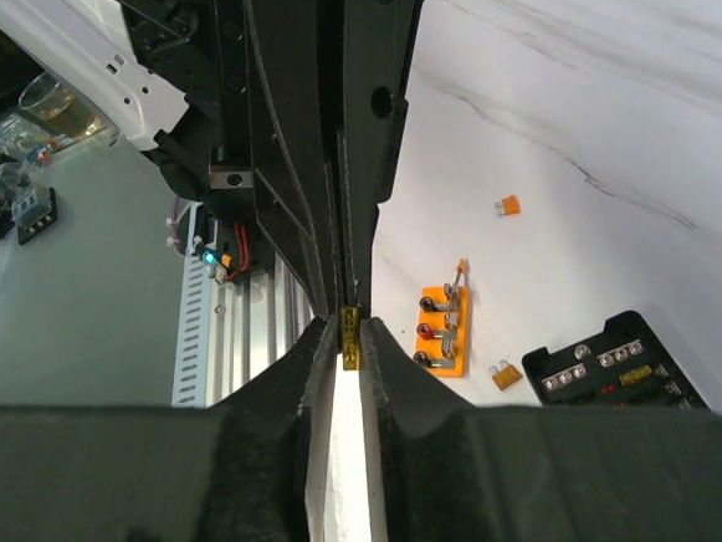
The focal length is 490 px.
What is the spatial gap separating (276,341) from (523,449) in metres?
0.45

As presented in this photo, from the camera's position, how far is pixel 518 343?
38.0 centimetres

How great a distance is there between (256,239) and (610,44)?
416 mm

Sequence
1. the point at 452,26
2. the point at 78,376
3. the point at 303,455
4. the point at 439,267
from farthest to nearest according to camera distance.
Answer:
the point at 452,26, the point at 78,376, the point at 439,267, the point at 303,455

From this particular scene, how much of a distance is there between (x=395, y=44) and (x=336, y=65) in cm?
2.0

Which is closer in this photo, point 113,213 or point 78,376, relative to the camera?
point 78,376

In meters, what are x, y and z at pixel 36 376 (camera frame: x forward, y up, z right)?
(0.587, -0.128, -0.395)

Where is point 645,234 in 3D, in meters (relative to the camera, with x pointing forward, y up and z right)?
(0.383, 0.029, 0.224)

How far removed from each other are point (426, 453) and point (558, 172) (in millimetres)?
445

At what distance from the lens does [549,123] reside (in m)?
0.47

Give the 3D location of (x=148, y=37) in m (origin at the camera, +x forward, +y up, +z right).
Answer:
(0.291, 0.141, -0.129)

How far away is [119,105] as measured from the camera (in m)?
0.41

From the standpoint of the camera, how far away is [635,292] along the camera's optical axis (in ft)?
1.20

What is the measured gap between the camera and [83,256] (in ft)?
2.20

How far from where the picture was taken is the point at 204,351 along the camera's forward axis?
501mm

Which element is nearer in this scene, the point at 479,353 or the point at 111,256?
the point at 479,353

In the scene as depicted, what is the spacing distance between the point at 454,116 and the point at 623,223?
214 millimetres

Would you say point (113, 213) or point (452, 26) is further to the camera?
point (113, 213)

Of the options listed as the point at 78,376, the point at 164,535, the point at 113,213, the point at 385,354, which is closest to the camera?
the point at 164,535

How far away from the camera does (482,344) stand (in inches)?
15.37

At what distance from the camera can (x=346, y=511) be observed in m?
0.37

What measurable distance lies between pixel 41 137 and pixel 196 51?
2.388 feet

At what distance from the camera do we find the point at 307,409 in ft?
0.25
